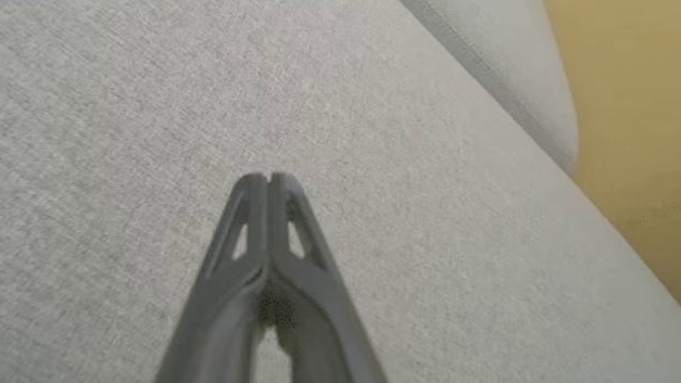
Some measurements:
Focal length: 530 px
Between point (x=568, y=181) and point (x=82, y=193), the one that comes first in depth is point (x=82, y=193).
